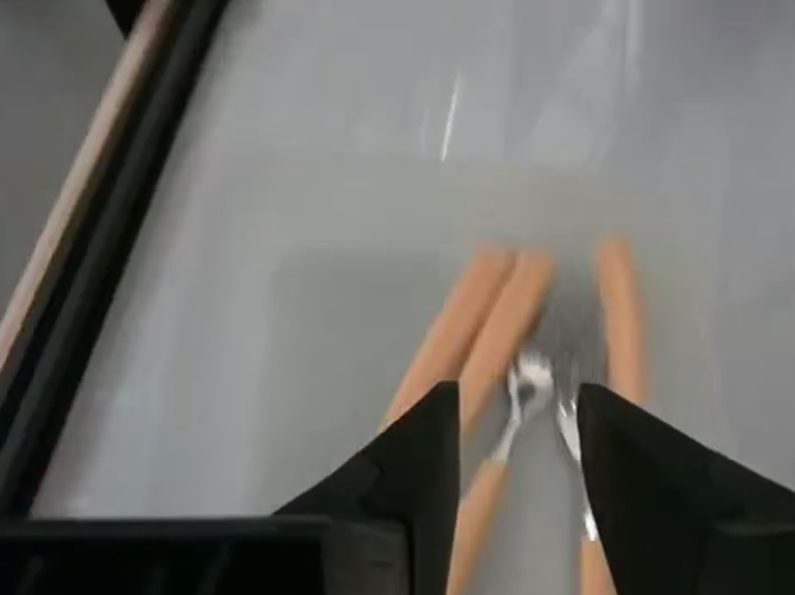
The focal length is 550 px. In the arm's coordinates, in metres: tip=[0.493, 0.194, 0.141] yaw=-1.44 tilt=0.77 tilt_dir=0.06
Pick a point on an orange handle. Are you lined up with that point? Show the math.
Orange handle: pixel (442, 352)
Where the gripper would land if lowered vertically: (476, 479)
Gap right in the picture: about -0.015 m
Gap up in the picture: about 0.052 m
Picture right, in the arm's axes = (cos(yaw), sin(yaw)) = (cos(-1.44), sin(-1.44)) = (0.130, -0.991)
Picture up, in the arm's axes = (-sin(yaw), cos(yaw)) = (0.991, 0.130)
Move = gap right * picture right + gap up * picture up = -0.015 * (0.130, -0.991) + 0.052 * (0.991, 0.130) = (0.050, 0.022) m
Target = tip + move = (0.493, 0.194) + (0.050, 0.022) = (0.543, 0.216) m
Length of the move = sqrt(0.050^2 + 0.022^2) = 0.055 m
Lined up (within 0.02 m)? 0.055 >= 0.02, so no
